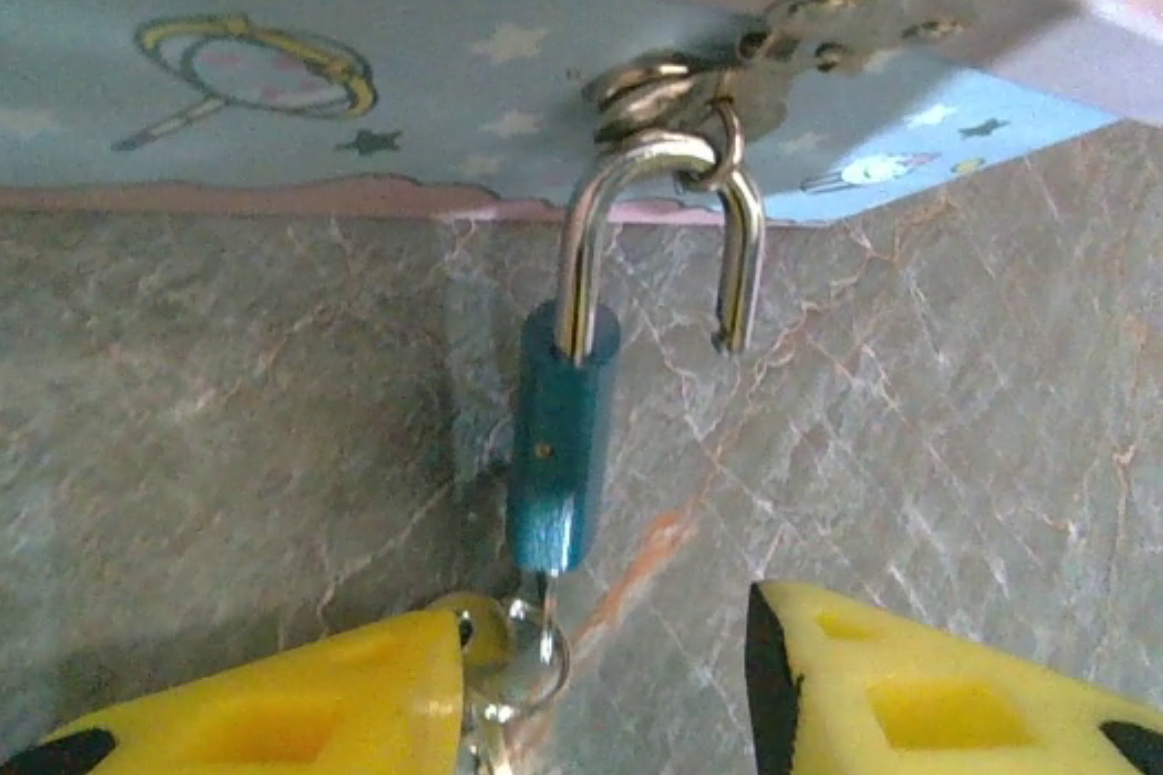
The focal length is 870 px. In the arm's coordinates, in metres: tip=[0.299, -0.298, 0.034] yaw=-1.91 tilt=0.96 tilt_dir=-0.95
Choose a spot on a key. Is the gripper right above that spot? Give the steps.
Key: at (539, 625)
Going straight down, the gripper lands at: (512, 622)
Offset right in the image: about 0.003 m
Offset up in the image: about -0.001 m
Image right, in the arm's axes = (cos(yaw), sin(yaw)) = (cos(-1.91), sin(-1.91)) = (-0.333, -0.943)
Image up, in the arm's axes = (-sin(yaw), cos(yaw)) = (0.943, -0.333)
Move = offset right * image right + offset up * image up = 0.003 * (-0.333, -0.943) + (-0.001) * (0.943, -0.333) = (-0.002, -0.002) m
Goal = tip + move = (0.299, -0.298) + (-0.002, -0.002) = (0.297, -0.300) m
Distance to move = sqrt((-0.002)^2 + (-0.002)^2) = 0.003 m
Lined up (within 0.02 m)? 0.003 < 0.02, so yes
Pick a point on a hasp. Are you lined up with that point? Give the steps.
Hasp: at (825, 27)
Going straight down, the gripper lands at: (512, 622)
Offset right in the image: about -0.008 m (measured parallel to the ground, though from here the point appears right of the landing spot)
Offset up in the image: about 0.049 m
Image right, in the arm's axes = (cos(yaw), sin(yaw)) = (cos(-1.91), sin(-1.91)) = (-0.333, -0.943)
Image up, in the arm's axes = (-sin(yaw), cos(yaw)) = (0.943, -0.333)
Move = offset right * image right + offset up * image up = -0.008 * (-0.333, -0.943) + 0.049 * (0.943, -0.333) = (0.049, -0.009) m
Goal = tip + move = (0.299, -0.298) + (0.049, -0.009) = (0.348, -0.307) m
Distance to move = sqrt(0.049^2 + (-0.009)^2) = 0.050 m
Lined up (within 0.02 m)? 0.050 >= 0.02, so no
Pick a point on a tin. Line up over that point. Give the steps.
Tin: at (229, 85)
Going straight down, the gripper lands at: (512, 622)
Offset right in the image: about -0.047 m
Offset up in the image: about 0.043 m
Image right, in the arm's axes = (cos(yaw), sin(yaw)) = (cos(-1.91), sin(-1.91)) = (-0.333, -0.943)
Image up, in the arm's axes = (-sin(yaw), cos(yaw)) = (0.943, -0.333)
Move = offset right * image right + offset up * image up = -0.047 * (-0.333, -0.943) + 0.043 * (0.943, -0.333) = (0.056, 0.030) m
Goal = tip + move = (0.299, -0.298) + (0.056, 0.030) = (0.355, -0.268) m
Distance to move = sqrt(0.056^2 + 0.030^2) = 0.064 m
Already lined up (within 0.02 m)? 0.064 >= 0.02, so no
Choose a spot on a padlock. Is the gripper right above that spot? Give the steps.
Padlock: at (554, 441)
Going straight down, the gripper lands at: (512, 622)
Offset right in the image: about -0.008 m (measured parallel to the ground, though from here the point appears right of the landing spot)
Offset up in the image: about 0.019 m
Image right, in the arm's axes = (cos(yaw), sin(yaw)) = (cos(-1.91), sin(-1.91)) = (-0.333, -0.943)
Image up, in the arm's axes = (-sin(yaw), cos(yaw)) = (0.943, -0.333)
Move = offset right * image right + offset up * image up = -0.008 * (-0.333, -0.943) + 0.019 * (0.943, -0.333) = (0.021, 0.001) m
Goal = tip + move = (0.299, -0.298) + (0.021, 0.001) = (0.320, -0.297) m
Distance to move = sqrt(0.021^2 + 0.001^2) = 0.021 m
Lined up (within 0.02 m)? 0.021 >= 0.02, so no
